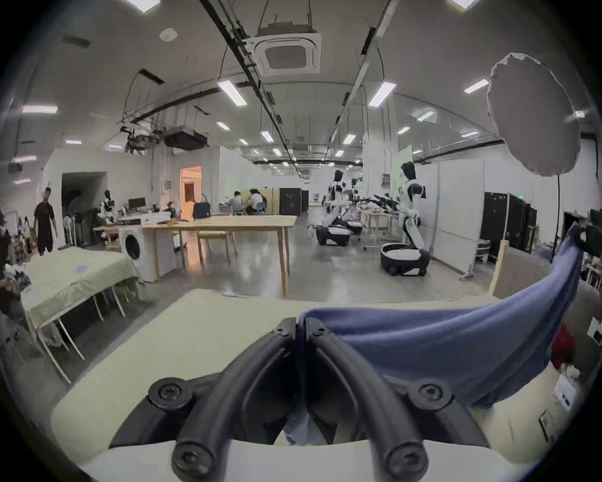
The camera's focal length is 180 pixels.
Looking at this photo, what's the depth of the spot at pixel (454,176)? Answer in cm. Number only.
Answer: 209.5
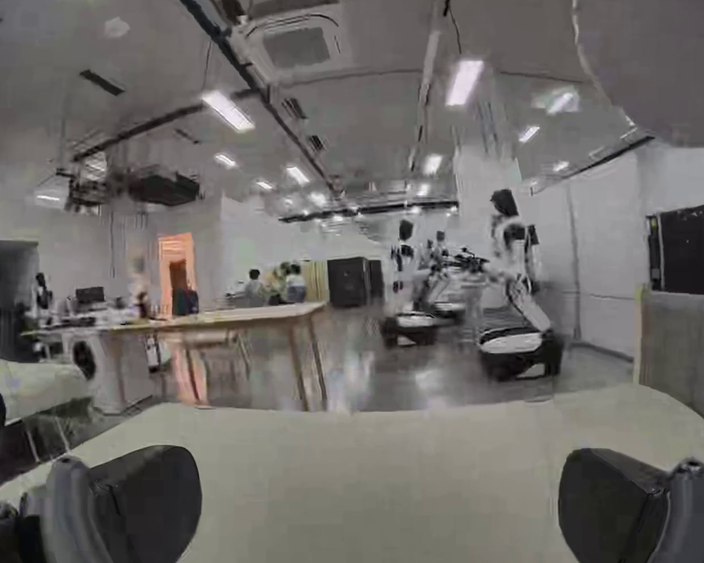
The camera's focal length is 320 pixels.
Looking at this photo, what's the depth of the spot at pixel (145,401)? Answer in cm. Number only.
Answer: 242.2
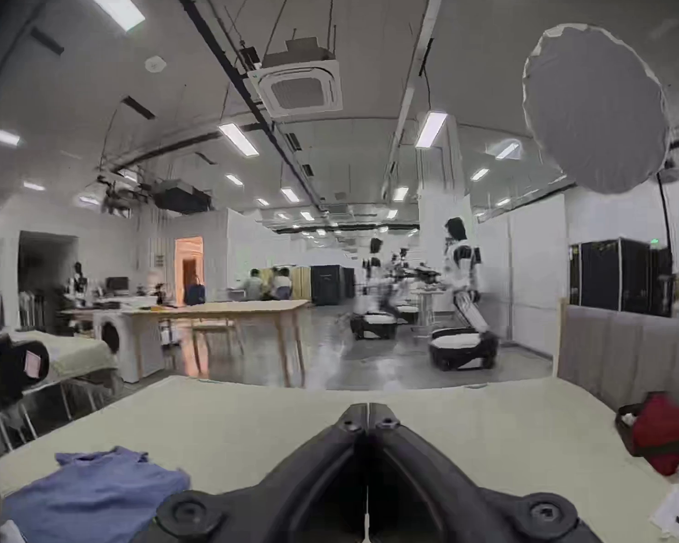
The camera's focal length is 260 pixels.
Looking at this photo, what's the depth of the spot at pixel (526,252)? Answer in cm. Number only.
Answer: 254.7
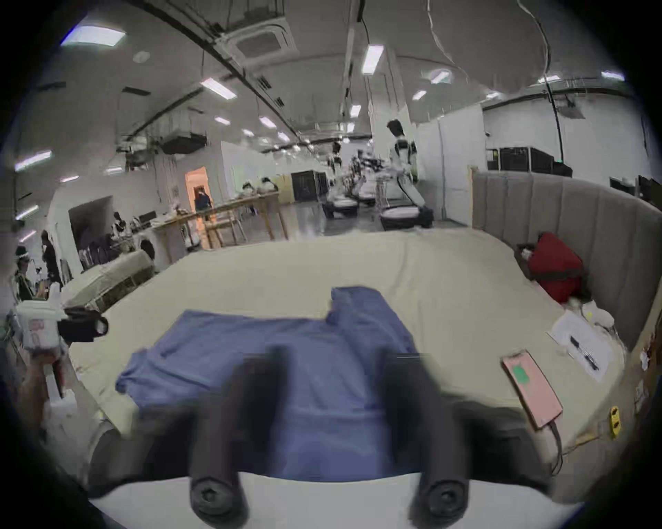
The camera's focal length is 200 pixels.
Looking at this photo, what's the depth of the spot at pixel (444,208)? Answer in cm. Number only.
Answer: 288.0
